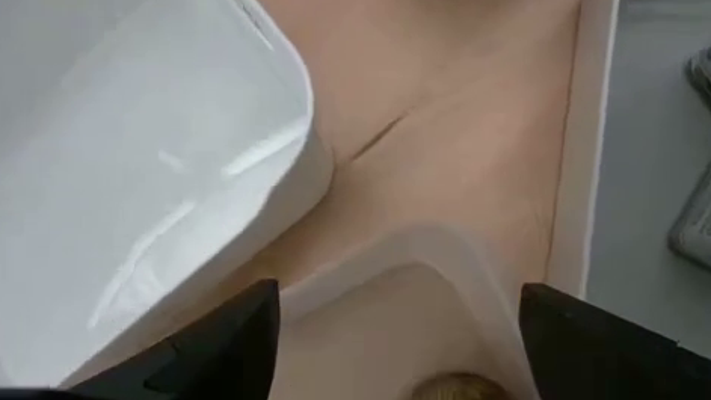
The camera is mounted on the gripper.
what is distance of the small pale tray at pixel (476, 284) to the camera
I need it in cm. Tell me briefly.
Answer: The depth is 19.9 cm.
Give me the range from the camera to the point at (382, 391). I need it in cm. Tell me briefly.
Answer: I'd say 19.7 cm.
Is the point at (547, 213) farther from the camera than the point at (604, 41), or is it the other way around? Tell me briefly.
Answer: Farther: the point at (547, 213)
Depth check: is the point at (658, 347) in front of the point at (601, 272) from the camera's point of view?
Answer: yes
How far from the camera would you say the point at (566, 270) is? I need it in cm. Tell me briefly.
Answer: It's roughly 16.8 cm from the lens.
i need the depth for the point at (180, 12)
I need it in cm. Tell me briefly.
Answer: Depth: 22.6 cm.
The point at (601, 272) from the small pale tray at pixel (476, 284), distance? I need it in cm. Tell me briefly.
Answer: My estimate is 4.8 cm.
